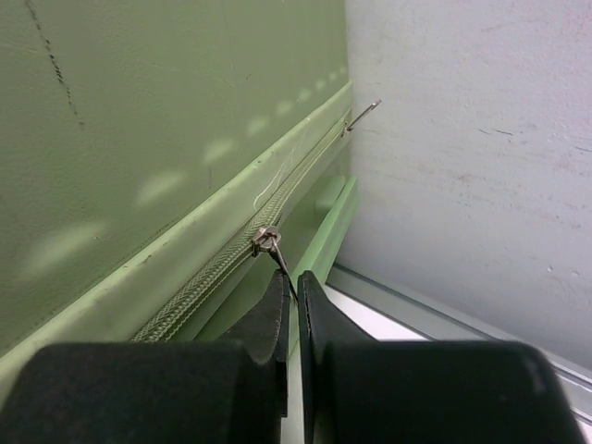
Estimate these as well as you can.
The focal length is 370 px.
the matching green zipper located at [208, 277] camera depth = 0.14 metres
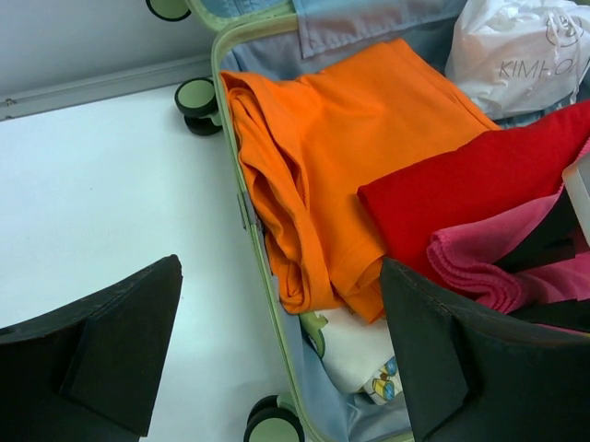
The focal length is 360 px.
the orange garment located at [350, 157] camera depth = 0.38 metres
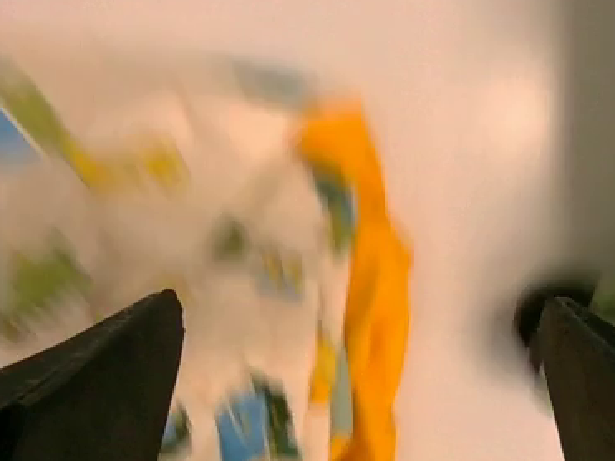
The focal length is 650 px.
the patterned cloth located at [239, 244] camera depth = 0.32 metres
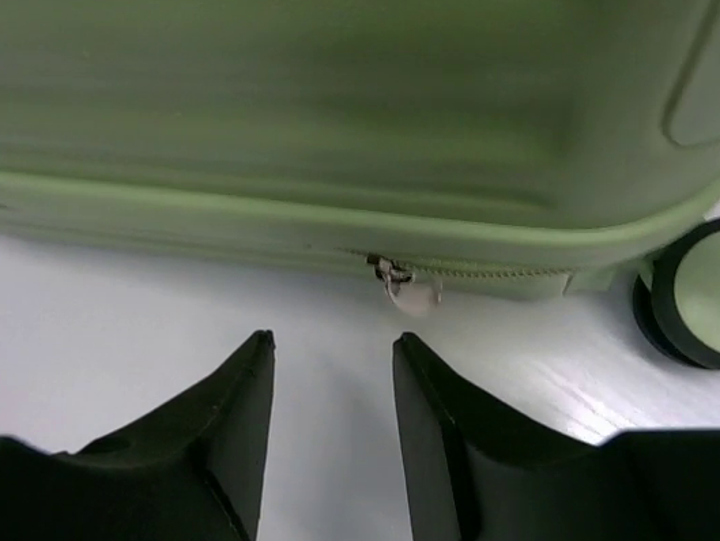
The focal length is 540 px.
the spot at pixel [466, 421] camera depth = 0.09 metres
